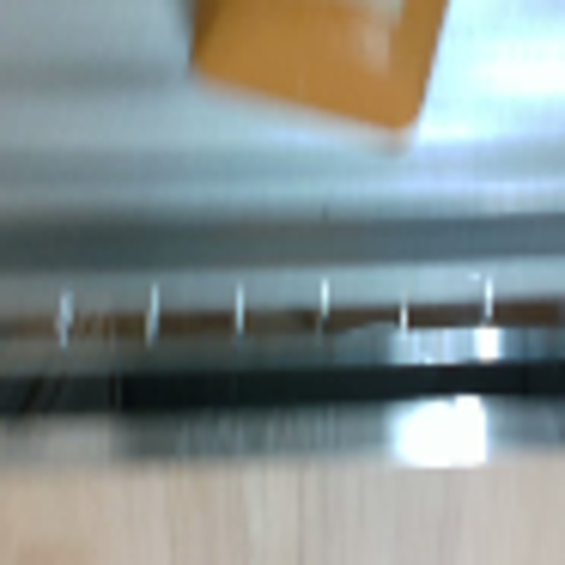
**Is the silvery pan floor seen at (x=75, y=148) more remote from the camera than the bread seen at (x=318, y=21)? Format: JSON**
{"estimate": true}

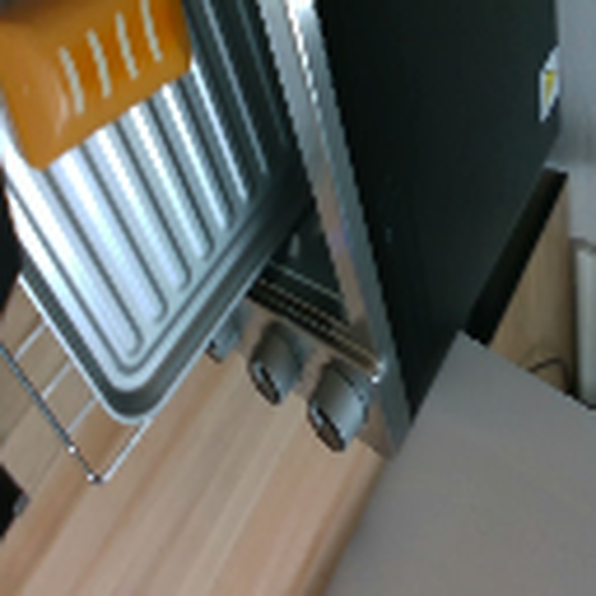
**Is the ribbed silver pan seen at (x=146, y=235) more remote from the camera than the point at (x=53, y=509)? Format: JSON**
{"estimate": false}

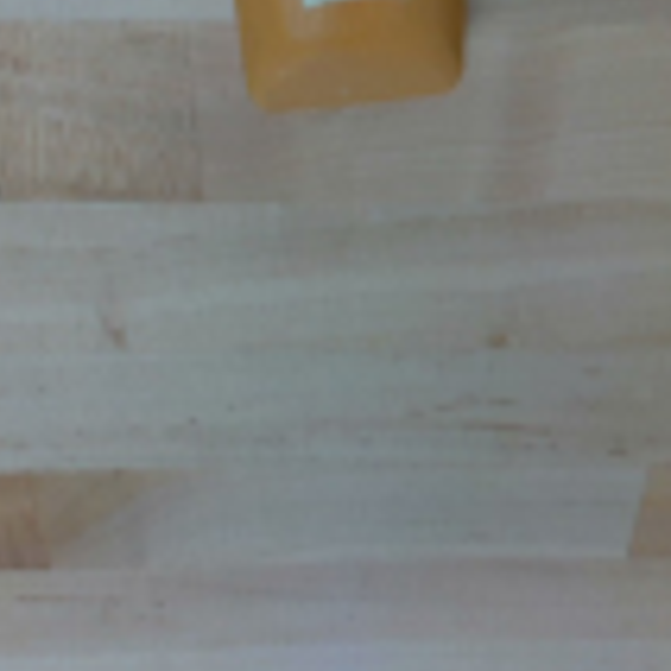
**Is the point at (x=585, y=528) more remote from the camera than the point at (x=79, y=262)? Format: JSON**
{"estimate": true}

